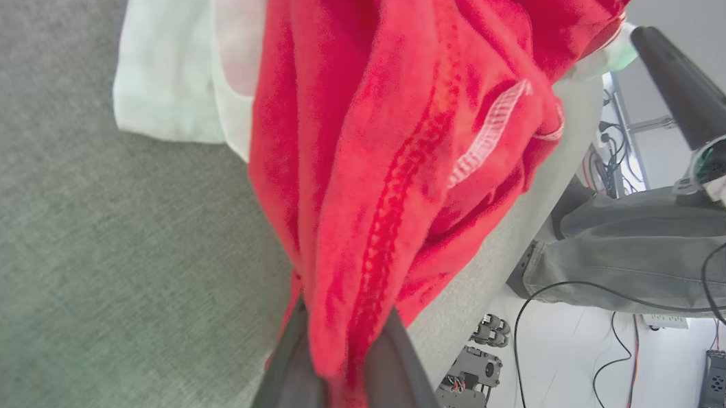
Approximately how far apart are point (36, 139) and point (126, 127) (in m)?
0.023

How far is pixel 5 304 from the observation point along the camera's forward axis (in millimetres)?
83

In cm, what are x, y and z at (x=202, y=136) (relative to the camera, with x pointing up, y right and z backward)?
(2.4, -5.6, -11.5)

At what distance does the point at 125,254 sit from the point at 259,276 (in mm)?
45

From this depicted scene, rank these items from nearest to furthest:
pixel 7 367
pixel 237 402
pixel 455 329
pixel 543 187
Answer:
pixel 7 367
pixel 237 402
pixel 455 329
pixel 543 187

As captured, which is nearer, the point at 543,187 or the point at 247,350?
the point at 247,350

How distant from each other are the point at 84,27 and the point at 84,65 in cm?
1.2

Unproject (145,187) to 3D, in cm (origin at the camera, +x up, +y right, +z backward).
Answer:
(0.5, -7.0, -10.5)

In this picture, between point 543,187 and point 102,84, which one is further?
point 543,187

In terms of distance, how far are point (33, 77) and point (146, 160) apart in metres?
0.037

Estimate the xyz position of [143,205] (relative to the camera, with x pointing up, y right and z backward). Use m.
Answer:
(0.000, -0.070, -0.104)

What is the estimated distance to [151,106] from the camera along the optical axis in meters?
0.106

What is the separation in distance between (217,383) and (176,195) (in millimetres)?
69

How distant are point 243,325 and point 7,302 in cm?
6.8

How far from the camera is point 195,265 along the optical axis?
114 mm

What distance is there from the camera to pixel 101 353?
0.316ft

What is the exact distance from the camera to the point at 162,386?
0.107m

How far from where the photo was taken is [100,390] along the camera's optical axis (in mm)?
96

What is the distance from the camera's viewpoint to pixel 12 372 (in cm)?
8.3

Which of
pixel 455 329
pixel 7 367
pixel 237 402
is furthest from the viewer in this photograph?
pixel 455 329

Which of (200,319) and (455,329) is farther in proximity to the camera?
(455,329)

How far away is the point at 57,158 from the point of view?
0.091 meters

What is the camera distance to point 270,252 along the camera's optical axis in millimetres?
131
